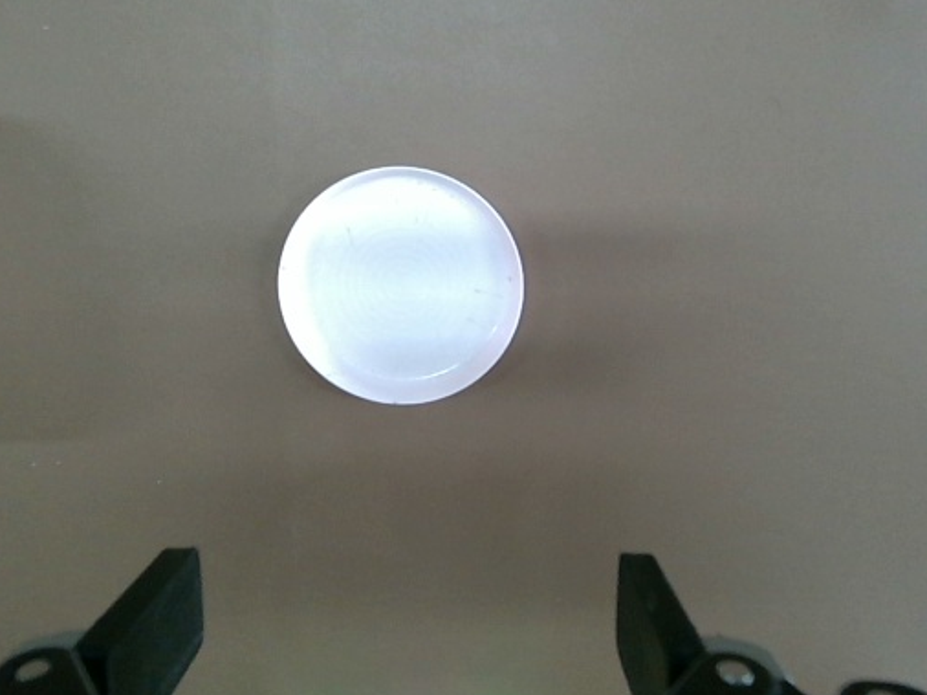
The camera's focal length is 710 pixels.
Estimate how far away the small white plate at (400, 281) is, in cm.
53.8
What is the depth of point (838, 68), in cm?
52.1
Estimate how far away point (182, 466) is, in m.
0.591
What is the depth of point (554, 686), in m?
0.656
